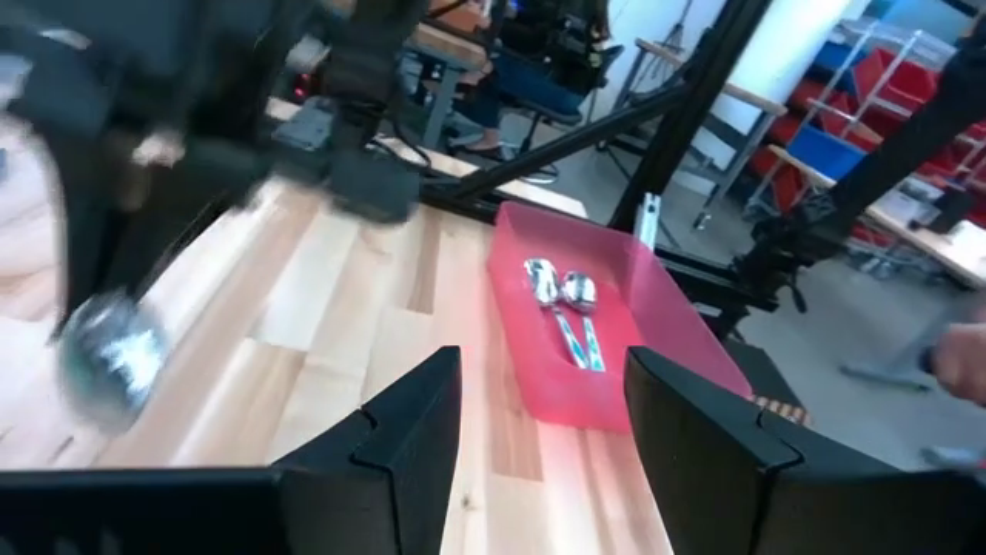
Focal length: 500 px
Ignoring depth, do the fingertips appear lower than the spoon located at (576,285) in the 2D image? yes
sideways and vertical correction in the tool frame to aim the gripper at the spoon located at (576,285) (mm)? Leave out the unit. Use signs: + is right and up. (75, -136)
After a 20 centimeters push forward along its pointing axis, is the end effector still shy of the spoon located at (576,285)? yes
